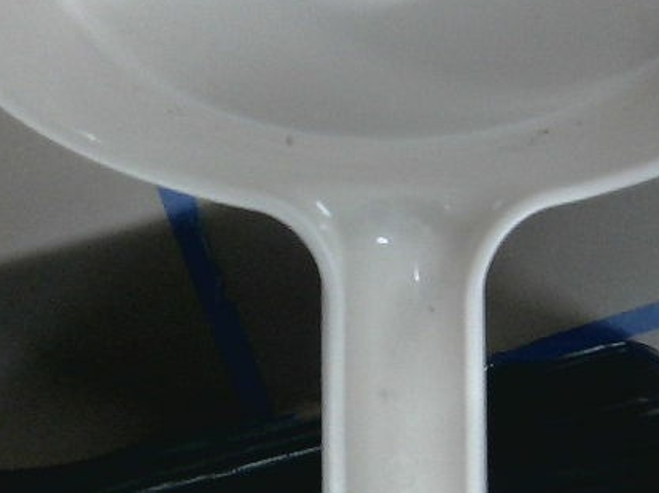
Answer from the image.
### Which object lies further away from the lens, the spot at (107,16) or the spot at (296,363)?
spot at (296,363)

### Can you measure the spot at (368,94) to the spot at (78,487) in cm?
15.4

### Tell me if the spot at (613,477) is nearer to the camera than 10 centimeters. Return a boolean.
false

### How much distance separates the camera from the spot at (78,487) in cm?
23.4

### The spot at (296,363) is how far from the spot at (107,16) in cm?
12.2

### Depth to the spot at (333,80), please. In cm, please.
18.0

